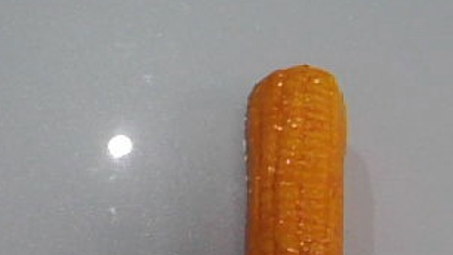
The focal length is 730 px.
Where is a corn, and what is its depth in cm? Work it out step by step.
Position in the image: (295, 106)
Edges: (246, 231), (343, 232)
Size in the image = sqrt((343 - 246)^2 + (232 - 231)^2) = 97 px
True size: about 3.8 cm
Distance from the camera = focal length * true size / size in the image = 730 * 3.8 / 97 = 28.6 cm
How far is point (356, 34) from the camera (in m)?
0.375
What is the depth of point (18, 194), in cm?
33.6
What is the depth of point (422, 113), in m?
0.349
